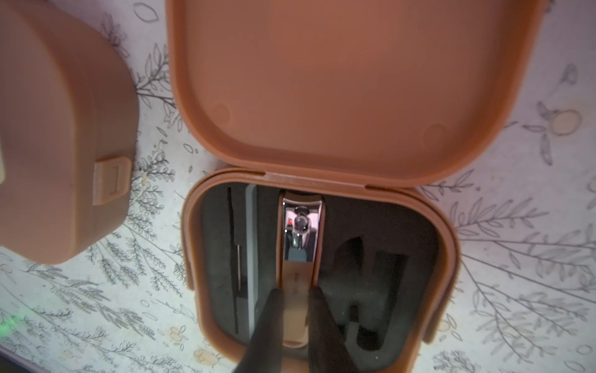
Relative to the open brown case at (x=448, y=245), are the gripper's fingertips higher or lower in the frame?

Lower.

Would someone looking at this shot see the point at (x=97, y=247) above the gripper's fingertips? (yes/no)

Yes.

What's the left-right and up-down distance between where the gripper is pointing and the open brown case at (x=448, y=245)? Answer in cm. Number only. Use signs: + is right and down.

[5.3, -3.8]

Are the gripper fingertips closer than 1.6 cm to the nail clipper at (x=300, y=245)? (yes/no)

No.

